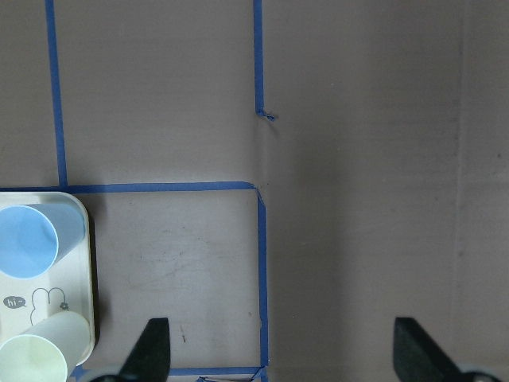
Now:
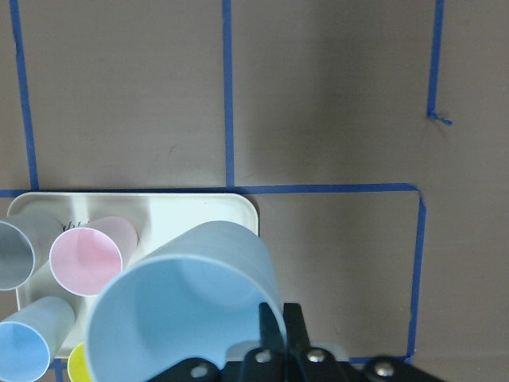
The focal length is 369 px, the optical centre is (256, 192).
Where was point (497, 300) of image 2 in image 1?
[351, 305]
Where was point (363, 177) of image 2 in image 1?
[199, 176]
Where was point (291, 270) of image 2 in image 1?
[133, 272]
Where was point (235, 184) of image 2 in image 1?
[69, 183]
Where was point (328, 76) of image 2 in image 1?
[157, 76]
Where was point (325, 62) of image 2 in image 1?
[152, 62]
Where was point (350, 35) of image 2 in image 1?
[175, 36]
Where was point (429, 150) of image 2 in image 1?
[262, 148]
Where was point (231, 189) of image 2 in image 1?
[64, 188]
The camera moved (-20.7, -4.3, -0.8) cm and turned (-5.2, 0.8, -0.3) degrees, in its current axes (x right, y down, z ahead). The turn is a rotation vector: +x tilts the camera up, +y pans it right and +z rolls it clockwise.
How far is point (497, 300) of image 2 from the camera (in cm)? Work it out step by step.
In image 1: (351, 305)
Lens distortion: small
Corrected for the turn = (351, 305) rotated by (5.2, -0.8, 0.3) degrees = (343, 269)
Parallax in x = 343 - 497 = -154 px
Pixels from centre = 343 - 256 = 87 px
Depth = (focal length · move right - pixels from centre · move ahead) / parallax = (369 · (-20.7) - 87 · (-0.8)) / (-154) = (-7638.3 - (-69.6)) / (-154) = -7568.7 / (-154) = 49.1 cm
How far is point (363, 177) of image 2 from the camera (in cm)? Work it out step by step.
In image 1: (199, 176)
Lens distortion: small
Corrected for the turn = (199, 176) rotated by (5.2, -0.8, 0.3) degrees = (193, 142)
Parallax in x = 193 - 363 = -170 px
Pixels from centre = 193 - 256 = -63 px
Depth = (focal length · move right - pixels from centre · move ahead) / parallax = (369 · (-20.7) - (-63) · (-0.8)) / (-170) = (-7638.3 - 50.4) / (-170) = -7688.7 / (-170) = 45.2 cm
